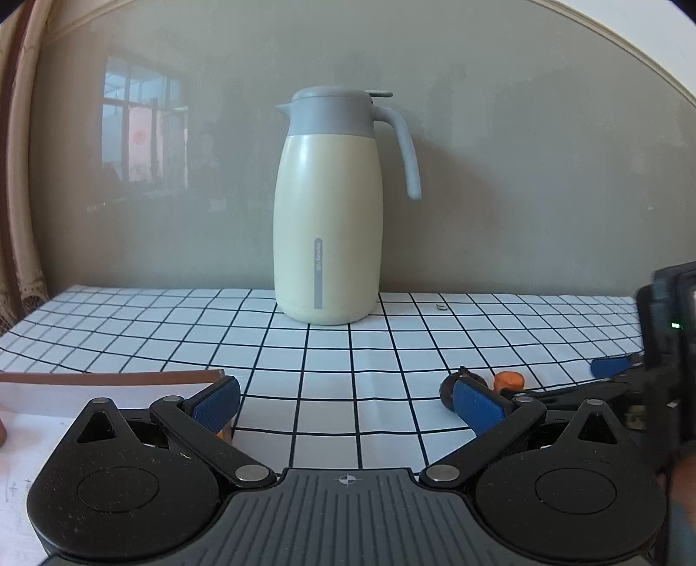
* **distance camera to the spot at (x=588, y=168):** 44 cm
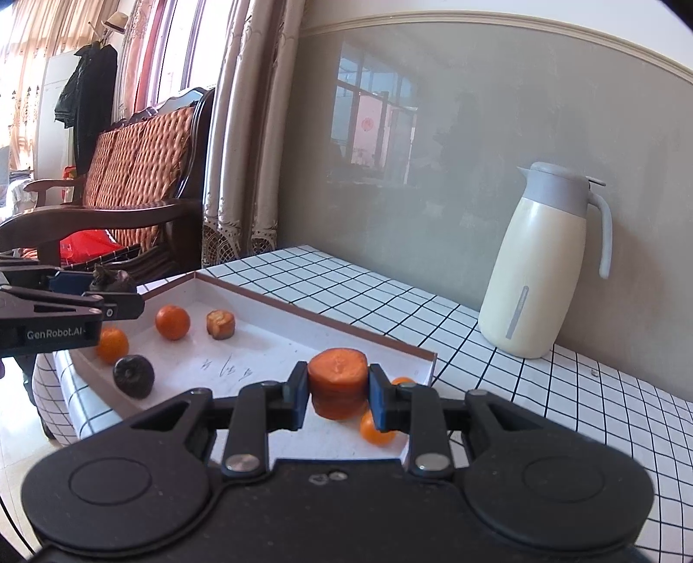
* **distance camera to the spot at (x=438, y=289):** 61 cm
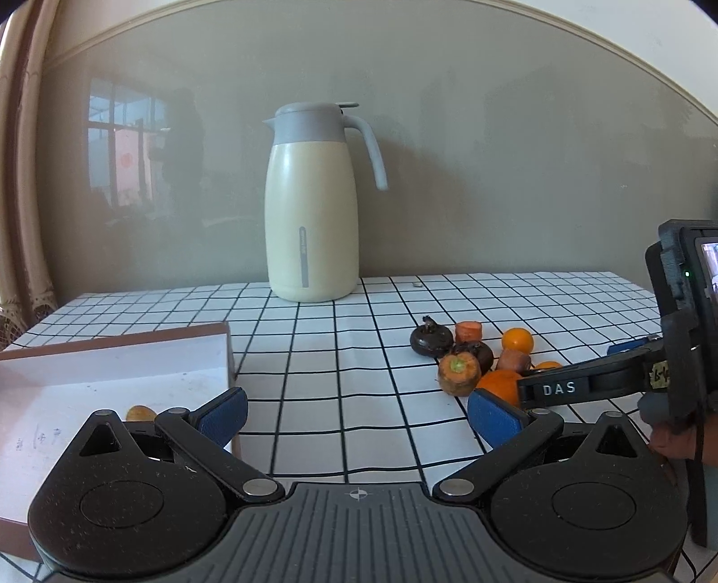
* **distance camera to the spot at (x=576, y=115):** 50 cm
